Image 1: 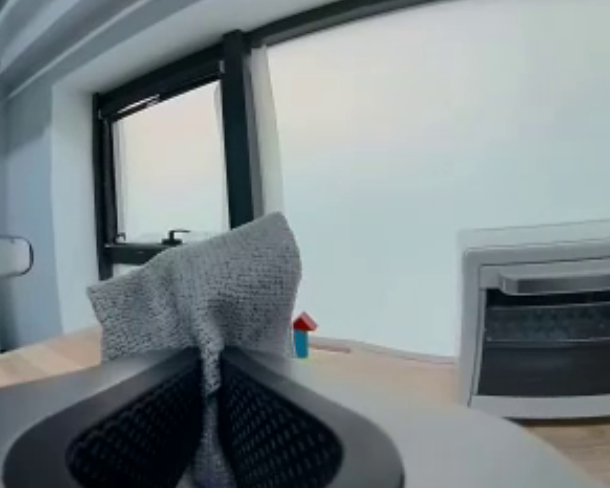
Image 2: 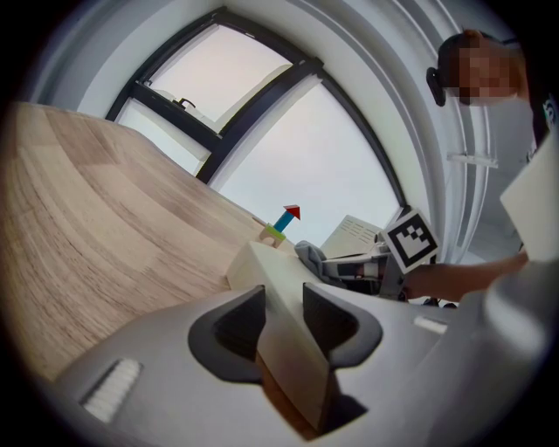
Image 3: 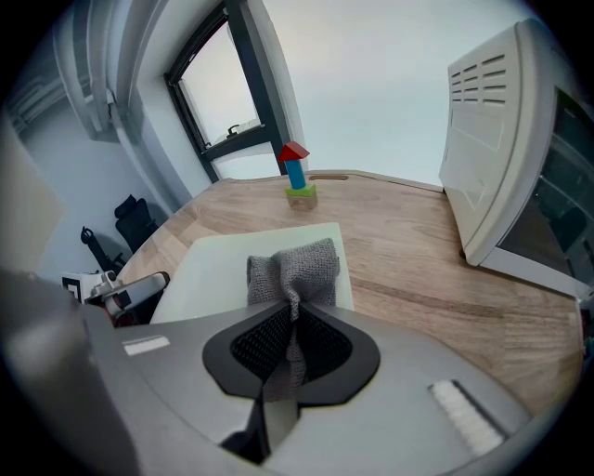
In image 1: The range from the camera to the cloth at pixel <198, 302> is 102 mm.
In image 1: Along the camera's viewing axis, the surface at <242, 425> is 94 mm out.
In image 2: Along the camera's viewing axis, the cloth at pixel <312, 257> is 213 mm out.
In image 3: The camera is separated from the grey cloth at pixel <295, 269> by 111 mm.
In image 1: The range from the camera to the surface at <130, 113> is 1326 mm.
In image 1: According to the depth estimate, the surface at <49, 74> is 1100 mm from the camera.
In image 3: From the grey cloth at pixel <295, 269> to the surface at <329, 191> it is 265 mm.
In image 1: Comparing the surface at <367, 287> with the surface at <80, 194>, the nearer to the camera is the surface at <367, 287>.
